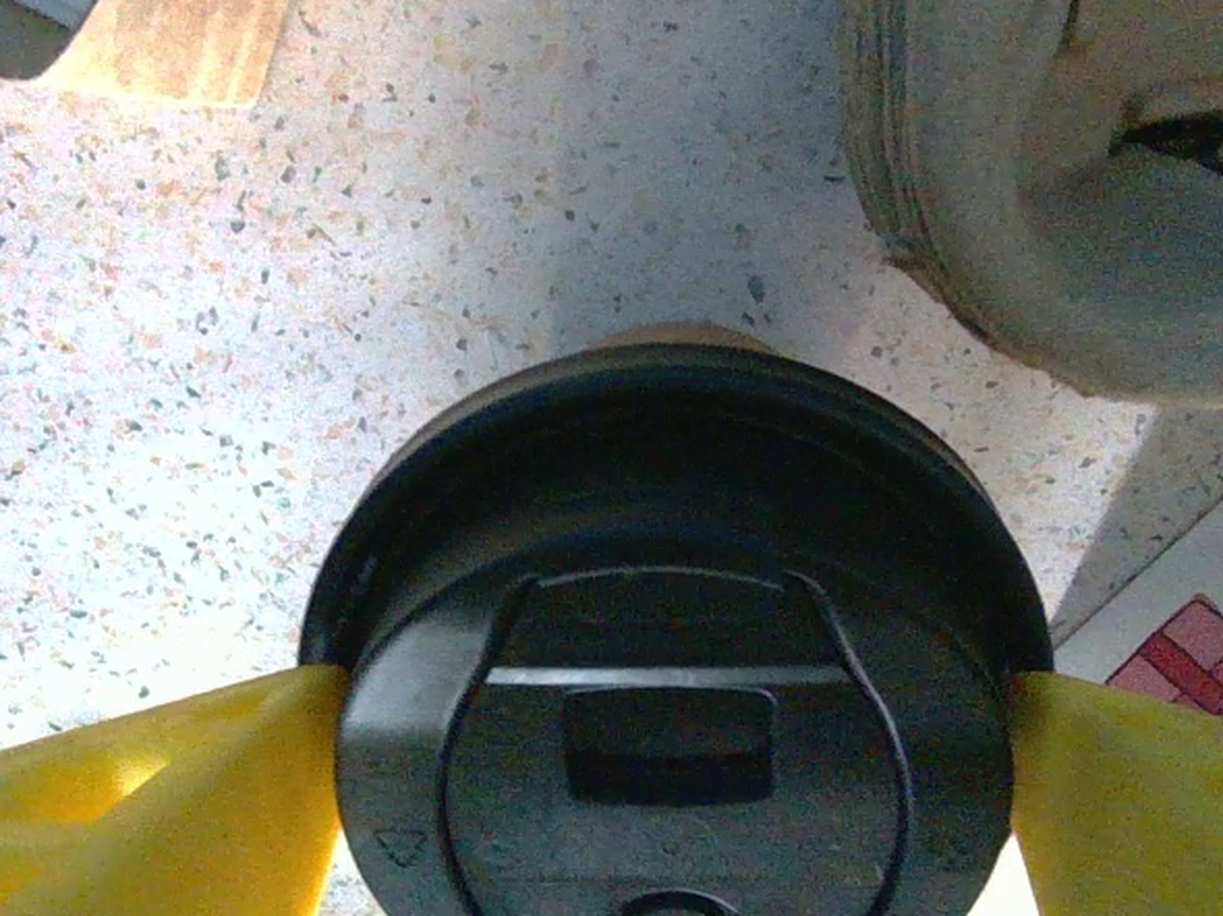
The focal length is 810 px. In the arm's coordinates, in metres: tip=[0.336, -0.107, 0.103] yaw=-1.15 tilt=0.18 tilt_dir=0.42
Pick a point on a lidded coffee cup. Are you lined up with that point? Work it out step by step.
Lidded coffee cup: pixel (674, 647)
Spot straight below the gripper: (674, 713)
Offset right in the image ≈ 0.000 m
Offset up in the image ≈ 0.017 m
Image right, in the arm's axes = (cos(yaw), sin(yaw)) = (cos(-1.15), sin(-1.15)) = (0.408, -0.913)
Image up, in the arm's axes = (-sin(yaw), cos(yaw)) = (0.913, 0.408)
Move = offset right · image right + offset up · image up = 0.000 · (0.408, -0.913) + 0.017 · (0.913, 0.408) = (0.016, 0.007) m
Goal = tip + move = (0.336, -0.107) + (0.016, 0.007) = (0.352, -0.100) m
Distance to move = √(0.016² + 0.007²) = 0.017 m
Lined up (within 0.02 m)? 0.017 < 0.02, so yes
